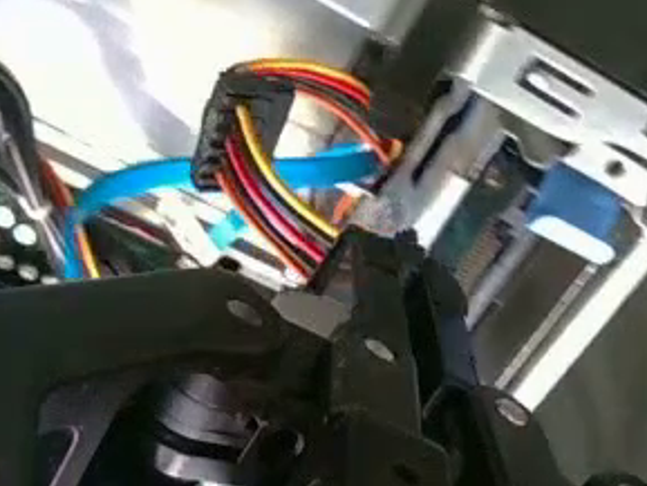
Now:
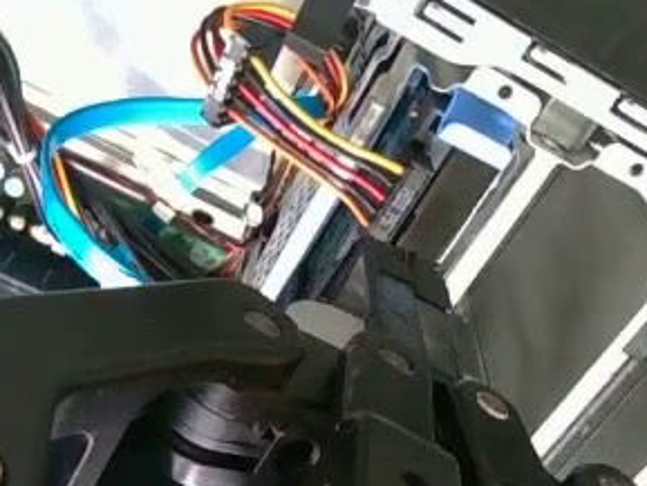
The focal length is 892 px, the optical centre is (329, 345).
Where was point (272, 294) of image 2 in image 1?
hidden
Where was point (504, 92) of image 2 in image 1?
[614, 169]
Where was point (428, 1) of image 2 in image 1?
[534, 66]
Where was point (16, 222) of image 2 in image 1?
[27, 273]
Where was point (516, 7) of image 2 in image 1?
[639, 73]
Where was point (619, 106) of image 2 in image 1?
out of view
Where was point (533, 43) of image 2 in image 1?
out of view
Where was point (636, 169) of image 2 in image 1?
out of view
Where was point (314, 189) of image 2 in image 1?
hidden
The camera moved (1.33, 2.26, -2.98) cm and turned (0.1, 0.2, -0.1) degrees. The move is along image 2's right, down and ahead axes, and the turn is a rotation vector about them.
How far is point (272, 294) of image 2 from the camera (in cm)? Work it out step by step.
In image 1: hidden, so can't triangulate
Depth ≈ 23.3 cm
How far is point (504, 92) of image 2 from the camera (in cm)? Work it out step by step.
In image 1: (614, 169)
Lens distortion: small
Corrected for the turn = (614, 169) rotated by (-0.1, -0.2, 0.1) degrees = (611, 171)
Parallax in x = 611 − 504 = 107 px
Pixels from centre = 611 − 329 = 282 px
Depth = (focal length × move right − pixels from centre × move ahead) / parallax = (892 × 1.33 − 282 × (-2.98)) / 107 = (1186.36 − (-840.36)) / 107 = 2026.72 / 107 = 18.9 cm
